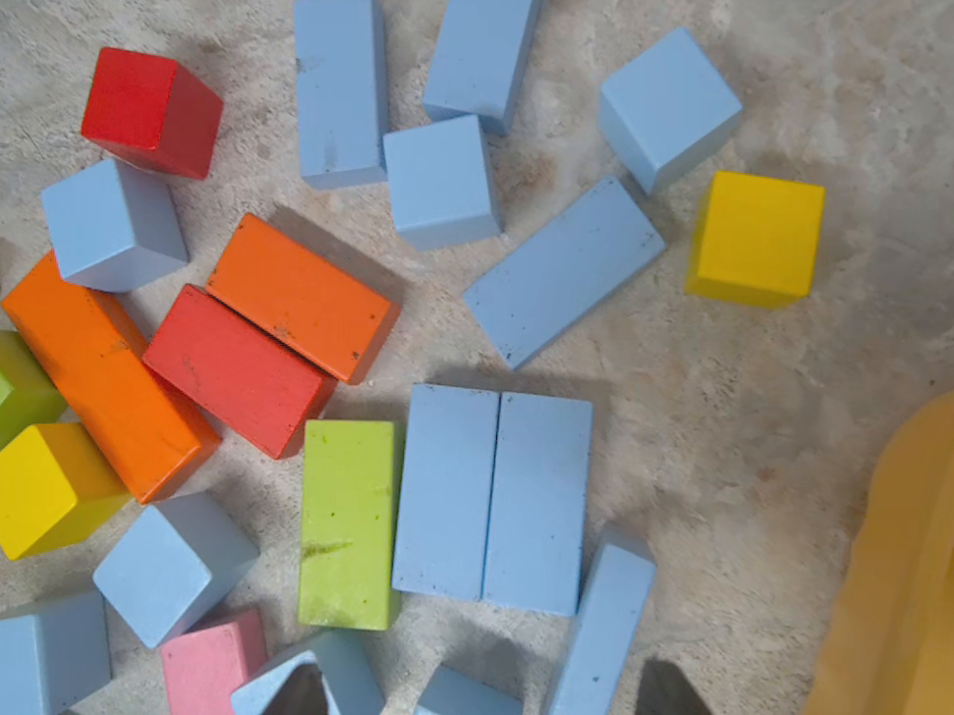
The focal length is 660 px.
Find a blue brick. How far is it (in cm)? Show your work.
Pixel: (480, 55)
Endpoints: (444, 16), (531, 38)
Span in pixels = √((531 - 444)² + (38 - 16)²) = 90 px
Physical span ≈ 3.1 cm
Depth = focal length × physical span / span in pixels = 660 × 3.1 / 90 = 22.7 cm
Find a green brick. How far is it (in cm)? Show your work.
Pixel: (349, 481)
Endpoints: (302, 523), (394, 526)
Span in pixels = √((394 - 302)² + (526 - 523)²) = 92 px
Physical span ≈ 3.0 cm
Depth = focal length × physical span / span in pixels = 660 × 3.0 / 92 = 21.5 cm
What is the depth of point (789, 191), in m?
0.187
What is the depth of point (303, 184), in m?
0.245
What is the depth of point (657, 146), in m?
0.195
